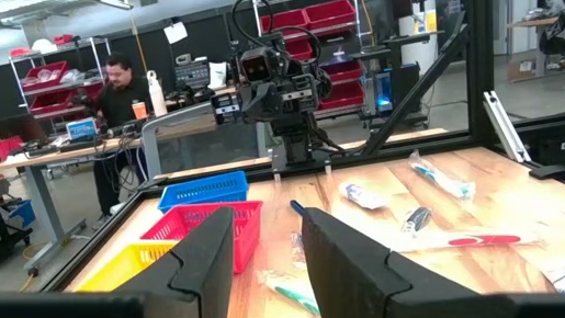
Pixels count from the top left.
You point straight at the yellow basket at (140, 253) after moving 5 inches to the left and 8 inches down.
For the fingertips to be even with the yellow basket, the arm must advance 12 inches.
